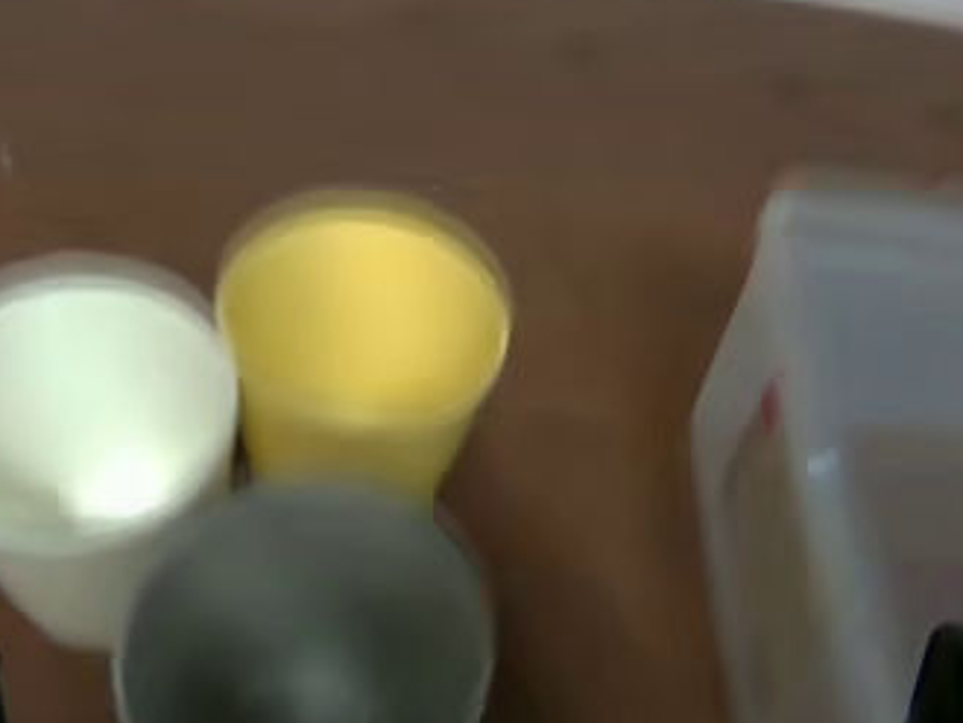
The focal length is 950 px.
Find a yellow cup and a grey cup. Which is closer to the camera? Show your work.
Yellow cup: pixel (361, 329), depth ≈ 30.2 cm
Grey cup: pixel (302, 665), depth ≈ 27.3 cm
Comparison: 27.3 < 30.2
Closer to the camera: grey cup
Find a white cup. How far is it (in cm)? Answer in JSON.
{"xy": [71, 417], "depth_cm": 27.0}
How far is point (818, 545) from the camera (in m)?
0.240
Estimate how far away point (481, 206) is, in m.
0.421
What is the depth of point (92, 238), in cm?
37.7
